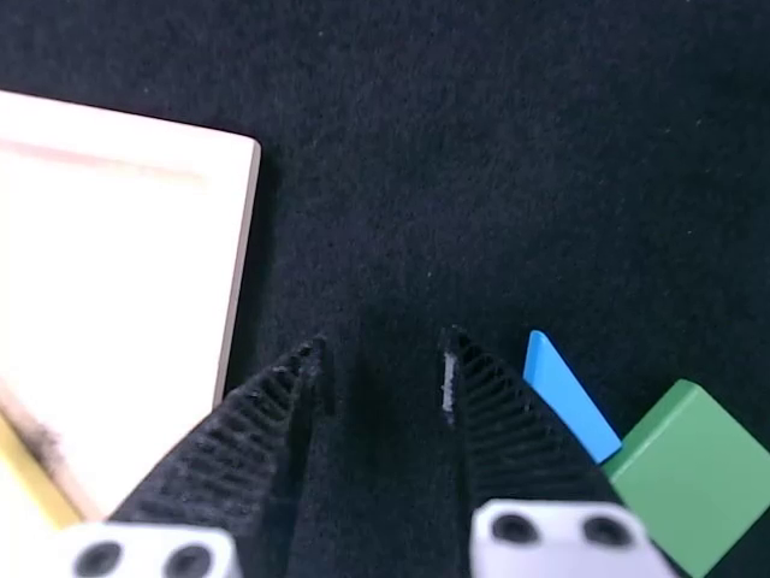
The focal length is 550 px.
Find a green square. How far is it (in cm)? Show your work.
Pixel: (680, 469)
Opposite edges: (637, 424), (747, 530)
Span in the image = √((747 − 637)² + (530 − 424)²) = 153 px
True span ≈ 3.7 cm
Distance from the camera = focal length × true span / span in the image = 550 × 3.7 / 153 = 13.3 cm
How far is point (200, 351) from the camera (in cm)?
13.4
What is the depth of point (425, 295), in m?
0.139
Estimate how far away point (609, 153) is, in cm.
13.9
